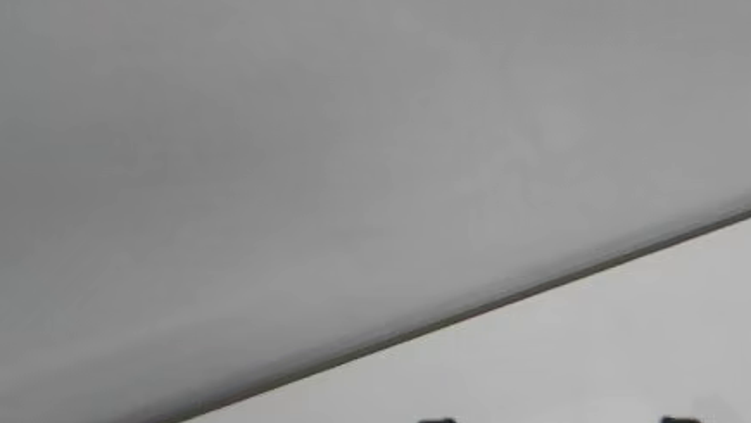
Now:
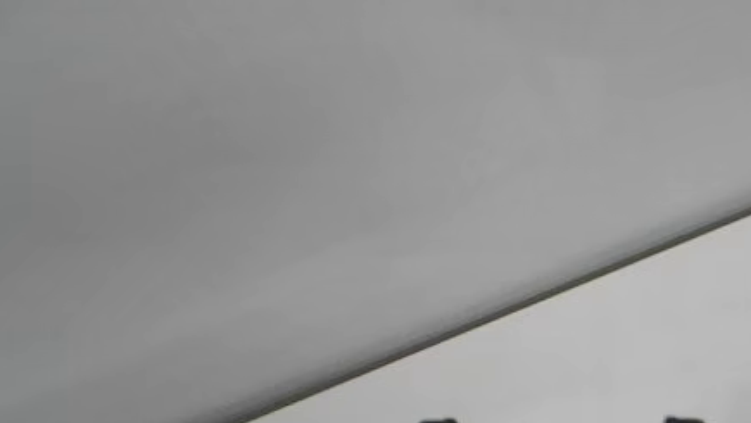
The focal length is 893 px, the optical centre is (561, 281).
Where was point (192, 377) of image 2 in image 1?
[167, 358]
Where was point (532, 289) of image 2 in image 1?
[519, 285]
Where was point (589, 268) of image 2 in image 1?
[578, 266]
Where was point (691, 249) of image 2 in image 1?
[682, 252]
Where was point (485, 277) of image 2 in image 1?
[473, 270]
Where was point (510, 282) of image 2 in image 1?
[497, 276]
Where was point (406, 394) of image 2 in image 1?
[387, 386]
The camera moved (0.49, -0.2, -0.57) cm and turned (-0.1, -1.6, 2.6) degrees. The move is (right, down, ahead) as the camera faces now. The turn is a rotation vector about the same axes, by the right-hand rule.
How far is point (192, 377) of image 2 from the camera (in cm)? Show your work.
Same point in image 1: (167, 358)
Lens distortion: small
With the camera's turn undone = (167, 358) rotated by (0.1, 1.6, -2.6) degrees = (200, 373)
Shift in x = 200 - 192 = 8 px, too small to triangulate
Depth by eye ≈ 30.8 cm
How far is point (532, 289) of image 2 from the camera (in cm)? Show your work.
Same point in image 1: (519, 285)
Lens distortion: small
With the camera's turn undone = (519, 285) rotated by (0.1, 1.6, -2.6) degrees = (544, 285)
Shift in x = 544 - 532 = 12 px
Pixels from centre = 544 - 561 = -17 px
Depth = (focal length × move right - pixels from centre × move ahead) / shift = (893 × 0.49 - (-17) × (-0.57)) / 12 = (437.57 - 9.69) / 12 = 427.88 / 12 = 35.7 cm
